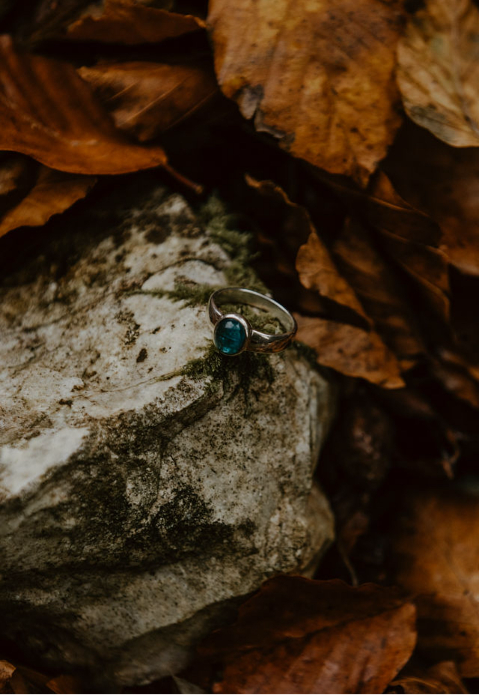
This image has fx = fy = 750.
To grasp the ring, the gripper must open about 0.8 inches.
